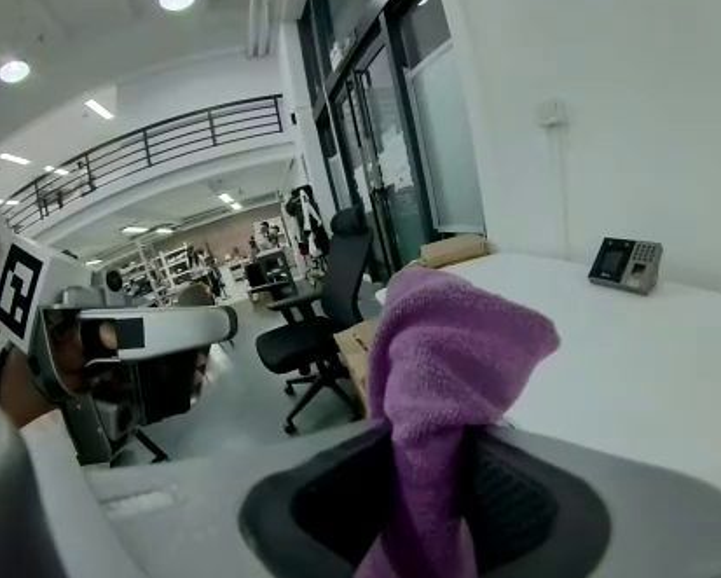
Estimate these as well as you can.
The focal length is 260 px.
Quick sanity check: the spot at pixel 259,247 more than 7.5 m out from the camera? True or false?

False

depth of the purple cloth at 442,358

0.09 m

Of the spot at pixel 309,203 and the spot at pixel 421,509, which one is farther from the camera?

The spot at pixel 309,203

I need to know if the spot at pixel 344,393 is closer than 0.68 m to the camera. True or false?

False

